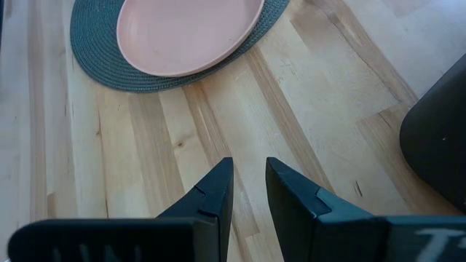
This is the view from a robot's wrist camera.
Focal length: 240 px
How far ahead of your fingertips is the plate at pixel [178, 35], counting only the way the gripper faces?

22.0 centimetres

What's the sideways correction so the jaws line up with the plate?

7.8 centimetres to the left

Which one, up or down in the camera frame, makes the tool point straight at the plate?

Up

